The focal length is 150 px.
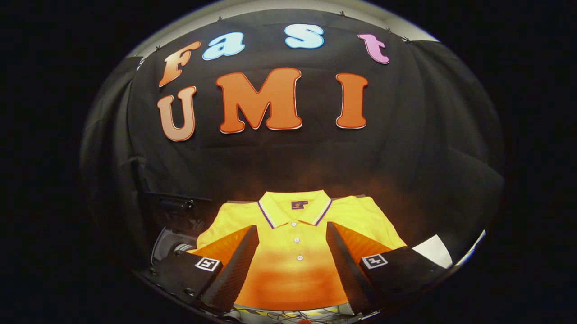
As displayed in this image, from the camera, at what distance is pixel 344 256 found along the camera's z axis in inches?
3.32

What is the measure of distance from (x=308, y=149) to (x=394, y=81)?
0.694 meters

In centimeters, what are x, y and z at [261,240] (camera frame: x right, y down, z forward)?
(-6.0, 16.2, 25.3)

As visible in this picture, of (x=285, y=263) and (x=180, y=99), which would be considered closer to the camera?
(x=285, y=263)

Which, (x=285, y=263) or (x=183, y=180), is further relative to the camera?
(x=183, y=180)

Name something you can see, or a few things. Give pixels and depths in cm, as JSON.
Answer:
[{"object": "striped collar", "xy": [277, 217], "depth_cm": 32.5}]

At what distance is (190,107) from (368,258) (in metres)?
0.862

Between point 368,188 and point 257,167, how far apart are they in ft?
2.185

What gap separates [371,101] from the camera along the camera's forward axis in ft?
1.934

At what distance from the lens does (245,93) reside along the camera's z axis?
55.7cm

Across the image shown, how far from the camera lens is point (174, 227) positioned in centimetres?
52.1

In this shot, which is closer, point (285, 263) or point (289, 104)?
point (285, 263)

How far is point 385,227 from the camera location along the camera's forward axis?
0.255 metres

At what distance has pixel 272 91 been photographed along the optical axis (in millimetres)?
558

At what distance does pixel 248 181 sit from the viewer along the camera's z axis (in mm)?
762

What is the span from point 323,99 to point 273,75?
10.21 inches

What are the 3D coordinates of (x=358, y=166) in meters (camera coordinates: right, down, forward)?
(0.359, -0.008, 0.742)

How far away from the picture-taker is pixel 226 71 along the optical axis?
0.499 meters
